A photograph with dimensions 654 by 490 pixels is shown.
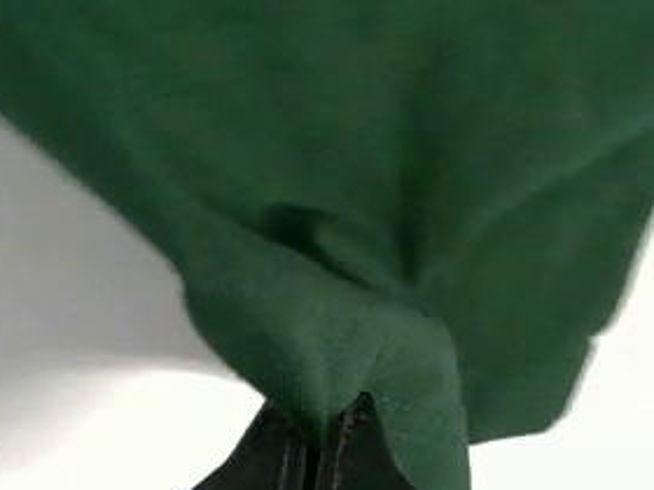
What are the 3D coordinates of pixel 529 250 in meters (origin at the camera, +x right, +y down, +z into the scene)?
(0.046, 0.001, 0.209)

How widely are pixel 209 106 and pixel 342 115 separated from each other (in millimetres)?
26

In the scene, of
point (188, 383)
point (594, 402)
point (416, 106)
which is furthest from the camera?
point (594, 402)

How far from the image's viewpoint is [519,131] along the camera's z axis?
181mm

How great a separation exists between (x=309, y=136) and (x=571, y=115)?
0.052 meters

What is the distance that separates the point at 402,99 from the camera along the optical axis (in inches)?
7.02

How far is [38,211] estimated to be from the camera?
16.4 cm

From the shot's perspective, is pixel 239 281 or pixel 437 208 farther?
pixel 437 208

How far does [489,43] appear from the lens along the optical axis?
17.6cm

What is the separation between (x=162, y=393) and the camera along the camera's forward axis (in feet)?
0.662

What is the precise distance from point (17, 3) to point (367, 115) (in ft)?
0.217

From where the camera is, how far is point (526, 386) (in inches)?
8.93

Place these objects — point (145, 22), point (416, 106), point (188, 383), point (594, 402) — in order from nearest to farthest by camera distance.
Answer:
point (145, 22), point (416, 106), point (188, 383), point (594, 402)

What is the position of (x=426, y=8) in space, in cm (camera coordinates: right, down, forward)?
(1.8, -4.3, 17.0)

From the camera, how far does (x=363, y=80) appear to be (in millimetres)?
173

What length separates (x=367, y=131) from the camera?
0.179 metres

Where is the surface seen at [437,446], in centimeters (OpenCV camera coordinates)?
(2.5, 4.6, 20.5)

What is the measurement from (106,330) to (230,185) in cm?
4.0

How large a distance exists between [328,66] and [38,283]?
0.220 ft

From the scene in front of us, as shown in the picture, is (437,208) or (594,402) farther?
(594,402)

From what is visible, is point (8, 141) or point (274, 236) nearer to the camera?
point (8, 141)

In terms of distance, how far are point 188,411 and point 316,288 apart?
0.058 metres

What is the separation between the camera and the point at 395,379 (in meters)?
0.179
